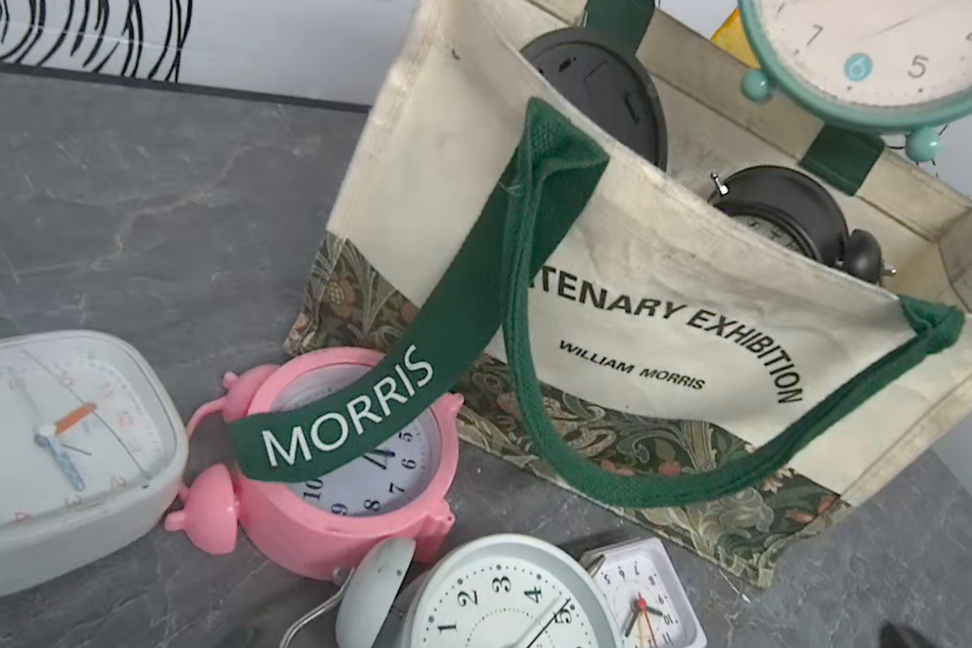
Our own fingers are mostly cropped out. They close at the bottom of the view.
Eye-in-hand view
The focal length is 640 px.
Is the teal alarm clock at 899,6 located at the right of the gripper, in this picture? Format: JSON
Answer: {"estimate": true}
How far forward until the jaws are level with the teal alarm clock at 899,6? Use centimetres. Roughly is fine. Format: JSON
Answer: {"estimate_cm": 20}
